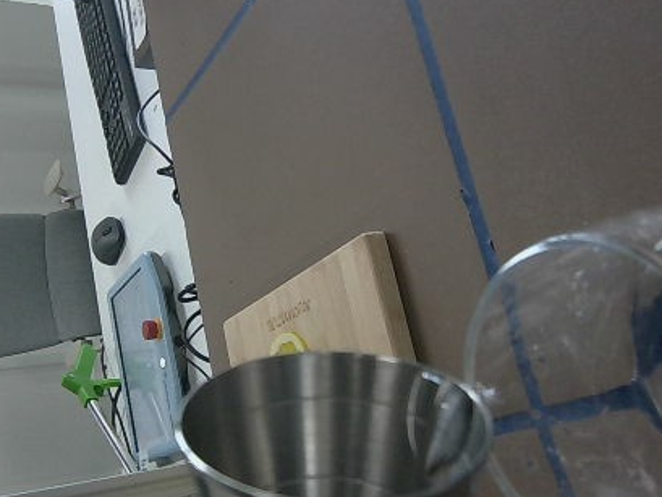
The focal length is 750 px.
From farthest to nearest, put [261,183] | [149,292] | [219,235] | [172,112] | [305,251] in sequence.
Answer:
[149,292], [172,112], [219,235], [261,183], [305,251]

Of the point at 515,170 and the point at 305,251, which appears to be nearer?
the point at 515,170

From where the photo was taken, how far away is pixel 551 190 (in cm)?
40.0

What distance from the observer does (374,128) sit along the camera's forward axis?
1.709 ft

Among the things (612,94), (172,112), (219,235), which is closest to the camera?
(612,94)

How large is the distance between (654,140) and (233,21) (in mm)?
440

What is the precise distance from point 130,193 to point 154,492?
0.688 meters

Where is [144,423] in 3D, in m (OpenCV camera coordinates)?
(-0.291, 0.274, 1.154)

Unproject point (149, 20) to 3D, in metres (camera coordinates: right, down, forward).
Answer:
(-0.210, -0.264, 0.865)

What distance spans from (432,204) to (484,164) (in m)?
0.048

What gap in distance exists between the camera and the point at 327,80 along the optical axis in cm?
56.5

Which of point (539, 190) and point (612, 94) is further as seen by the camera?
point (539, 190)

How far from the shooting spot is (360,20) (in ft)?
1.738

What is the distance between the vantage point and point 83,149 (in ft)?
4.869

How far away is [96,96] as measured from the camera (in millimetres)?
1354

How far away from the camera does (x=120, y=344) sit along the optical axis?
124.0cm

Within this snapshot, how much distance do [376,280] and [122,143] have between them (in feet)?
2.792

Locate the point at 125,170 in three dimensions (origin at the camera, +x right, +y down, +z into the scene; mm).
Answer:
(-345, -131, 1245)

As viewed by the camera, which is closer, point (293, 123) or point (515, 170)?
point (515, 170)

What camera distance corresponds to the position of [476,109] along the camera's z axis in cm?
44.1

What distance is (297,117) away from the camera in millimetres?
604

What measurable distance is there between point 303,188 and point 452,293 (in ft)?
0.597

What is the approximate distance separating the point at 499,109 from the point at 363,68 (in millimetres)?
132
